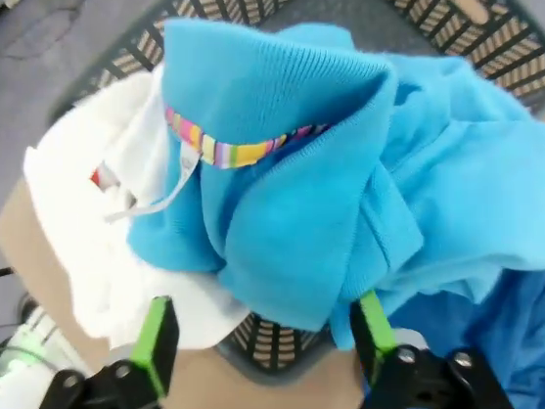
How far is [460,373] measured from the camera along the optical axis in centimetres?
8.2

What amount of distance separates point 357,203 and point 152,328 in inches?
3.31

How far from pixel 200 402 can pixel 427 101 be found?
32.7cm

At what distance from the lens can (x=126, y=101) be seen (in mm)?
212

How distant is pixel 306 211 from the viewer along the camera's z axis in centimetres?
12.2

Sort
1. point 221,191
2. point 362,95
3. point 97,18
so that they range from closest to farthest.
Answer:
point 362,95 → point 221,191 → point 97,18

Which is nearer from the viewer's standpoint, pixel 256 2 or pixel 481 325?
pixel 481 325

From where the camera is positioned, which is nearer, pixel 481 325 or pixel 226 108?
pixel 226 108

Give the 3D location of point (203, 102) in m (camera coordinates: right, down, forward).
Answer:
(-0.023, -0.034, 0.113)

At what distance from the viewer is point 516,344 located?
8.18 inches

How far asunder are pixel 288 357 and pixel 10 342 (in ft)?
1.827

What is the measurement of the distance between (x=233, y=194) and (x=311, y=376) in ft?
0.815

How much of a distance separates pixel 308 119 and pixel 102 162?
0.133m

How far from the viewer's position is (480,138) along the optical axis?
15.0 centimetres

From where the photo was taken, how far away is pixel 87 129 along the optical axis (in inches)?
7.52

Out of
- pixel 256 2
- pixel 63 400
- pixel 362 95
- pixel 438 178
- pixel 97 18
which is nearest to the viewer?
pixel 63 400

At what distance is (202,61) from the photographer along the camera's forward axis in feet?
0.354

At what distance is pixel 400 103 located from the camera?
0.486ft

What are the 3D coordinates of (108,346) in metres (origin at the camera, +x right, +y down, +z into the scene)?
(-0.168, 0.143, 0.316)

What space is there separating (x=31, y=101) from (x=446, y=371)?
166.8cm

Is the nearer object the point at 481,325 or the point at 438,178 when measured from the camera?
the point at 438,178

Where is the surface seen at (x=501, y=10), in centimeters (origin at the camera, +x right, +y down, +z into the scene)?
(16.7, -14.5, 19.5)

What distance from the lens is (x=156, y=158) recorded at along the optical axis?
0.547 ft
